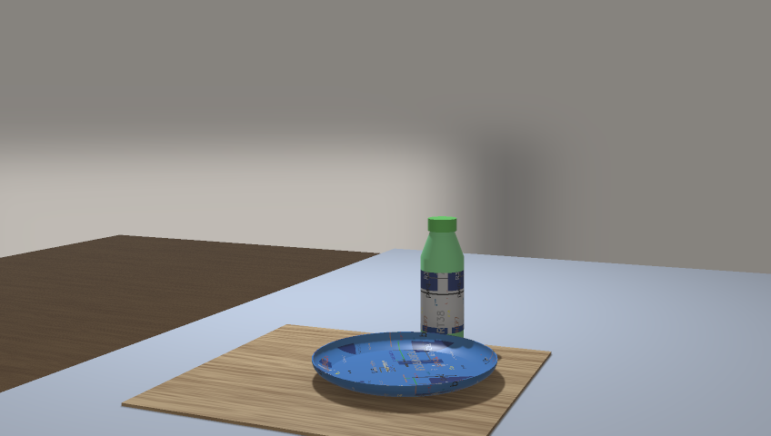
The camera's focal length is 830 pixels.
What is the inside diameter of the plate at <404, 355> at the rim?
About 168mm
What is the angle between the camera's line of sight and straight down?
About 83°
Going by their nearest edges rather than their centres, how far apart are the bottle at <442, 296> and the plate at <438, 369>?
About 12mm
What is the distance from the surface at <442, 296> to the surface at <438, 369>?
About 99mm
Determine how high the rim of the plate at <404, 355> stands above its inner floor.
About 14mm
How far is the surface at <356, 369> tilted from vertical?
About 90°
